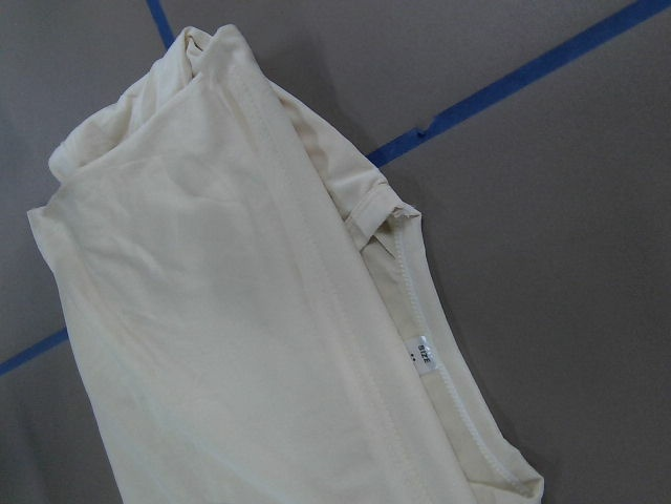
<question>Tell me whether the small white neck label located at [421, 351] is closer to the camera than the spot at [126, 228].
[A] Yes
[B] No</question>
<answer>A</answer>
